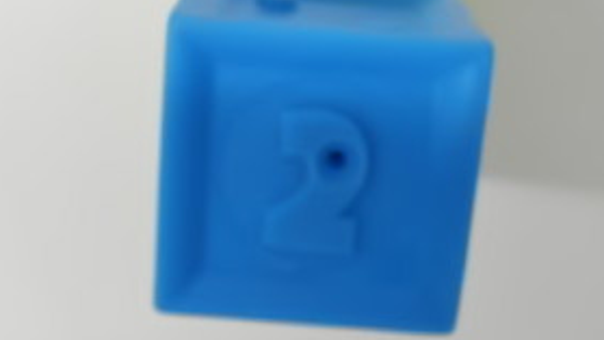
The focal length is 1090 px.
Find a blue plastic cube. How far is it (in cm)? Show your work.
Position in the image: (323, 98)
Edge pixels: (163, 137), (480, 163)
Size in pixels = √((480 − 163)² + (163 − 137)²) = 318 px
Physical size ≈ 5.2 cm
Distance from the camera = focal length × physical size ÷ size in pixels = 1090 × 5.2 ÷ 318 = 17.8 cm
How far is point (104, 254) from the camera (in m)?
0.294
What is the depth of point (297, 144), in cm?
18.0
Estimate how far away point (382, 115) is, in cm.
17.9
